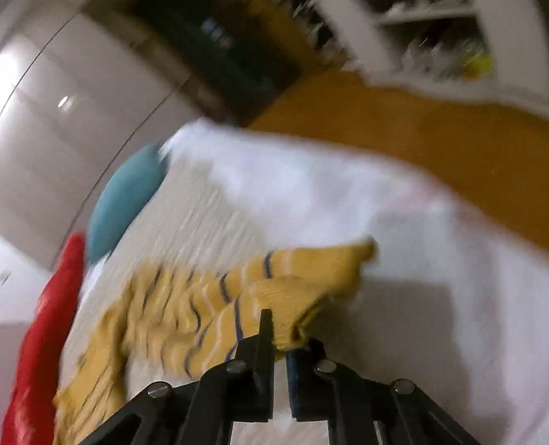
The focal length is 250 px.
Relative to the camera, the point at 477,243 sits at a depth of 13 cm.
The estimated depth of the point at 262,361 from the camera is 8 cm.
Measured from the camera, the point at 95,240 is 69 cm away.
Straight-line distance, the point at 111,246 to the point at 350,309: 82 cm.
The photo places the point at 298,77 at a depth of 242 cm.
